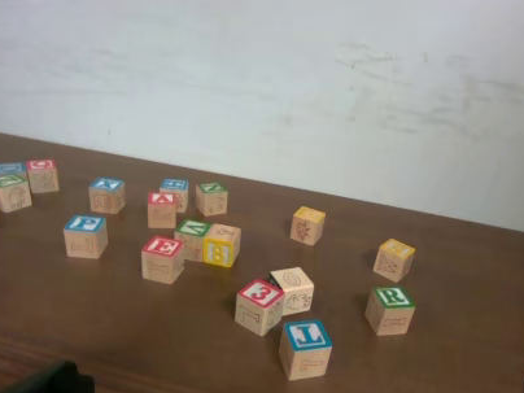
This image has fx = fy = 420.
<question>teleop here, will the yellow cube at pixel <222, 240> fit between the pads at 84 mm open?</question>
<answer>Yes</answer>
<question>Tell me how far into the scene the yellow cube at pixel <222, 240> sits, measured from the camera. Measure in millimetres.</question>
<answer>417 mm</answer>
